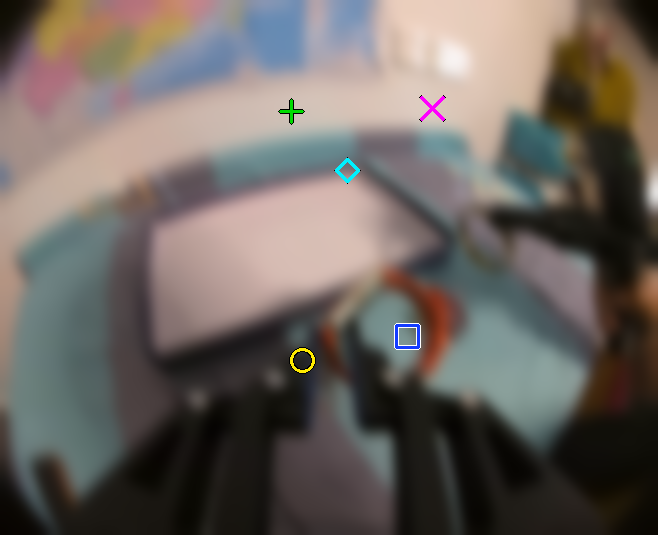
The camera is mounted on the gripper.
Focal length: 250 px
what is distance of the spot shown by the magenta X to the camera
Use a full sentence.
From the lens, the spot shown by the magenta X is about 469 millimetres away.

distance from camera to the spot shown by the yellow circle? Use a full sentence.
The camera is separated from the spot shown by the yellow circle by 88 millimetres.

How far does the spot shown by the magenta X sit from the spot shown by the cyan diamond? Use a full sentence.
The spot shown by the magenta X lies at a distance from the spot shown by the cyan diamond of about 330 millimetres.

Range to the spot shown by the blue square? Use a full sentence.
The spot shown by the blue square lies at roughly 203 millimetres from the camera.

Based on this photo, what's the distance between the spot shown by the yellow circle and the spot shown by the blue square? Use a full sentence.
The distance separating the spot shown by the yellow circle and the spot shown by the blue square is roughly 140 millimetres.

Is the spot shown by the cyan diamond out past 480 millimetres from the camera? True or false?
false

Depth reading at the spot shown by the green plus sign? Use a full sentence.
From the lens, the spot shown by the green plus sign is about 352 millimetres away.

